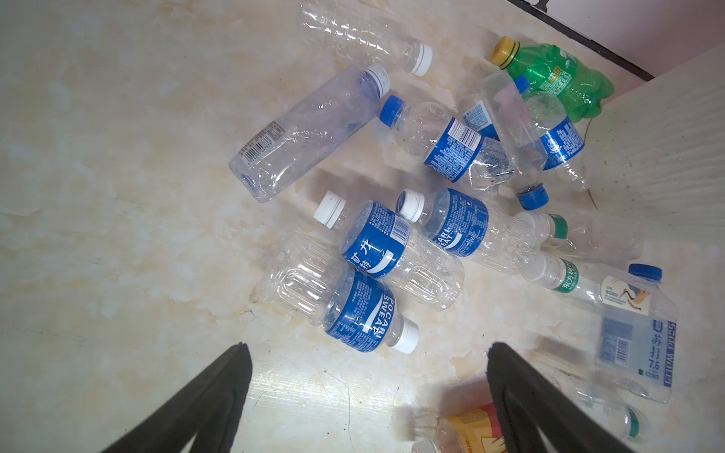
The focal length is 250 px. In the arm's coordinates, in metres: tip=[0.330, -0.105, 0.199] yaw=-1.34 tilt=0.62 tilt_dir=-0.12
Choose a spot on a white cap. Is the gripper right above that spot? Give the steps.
White cap: pixel (330, 206)
Where the gripper would land: (322, 287)
Gap right in the picture ≈ 0.003 m
Gap up in the picture ≈ 0.075 m
Picture right, in the arm's axes = (cos(yaw), sin(yaw)) = (cos(-1.34), sin(-1.34)) = (0.229, -0.973)
Picture up, in the arm's axes = (-sin(yaw), cos(yaw)) = (0.973, 0.229)
Move = gap right · picture right + gap up · picture up = 0.003 · (0.229, -0.973) + 0.075 · (0.973, 0.229) = (0.074, 0.014) m
Target = tip + move = (0.330, -0.105) + (0.074, 0.014) = (0.404, -0.091) m
Length of the move = √(0.074² + 0.014²) = 0.075 m
Lined up (within 0.02 m)? 0.075 ≥ 0.02, so no
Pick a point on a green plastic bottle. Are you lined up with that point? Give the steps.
Green plastic bottle: pixel (555, 71)
Where the gripper would land: (322, 287)
Gap right in the picture ≈ 0.278 m
Gap up in the picture ≈ 0.239 m
Picture right, in the arm's axes = (cos(yaw), sin(yaw)) = (cos(-1.34), sin(-1.34)) = (0.229, -0.973)
Picture up, in the arm's axes = (-sin(yaw), cos(yaw)) = (0.973, 0.229)
Move = gap right · picture right + gap up · picture up = 0.278 · (0.229, -0.973) + 0.239 · (0.973, 0.229) = (0.296, -0.216) m
Target = tip + move = (0.330, -0.105) + (0.296, -0.216) = (0.626, -0.321) m
Length of the move = √(0.296² + (-0.216)²) = 0.366 m
Lined up (within 0.02 m)? 0.366 ≥ 0.02, so no
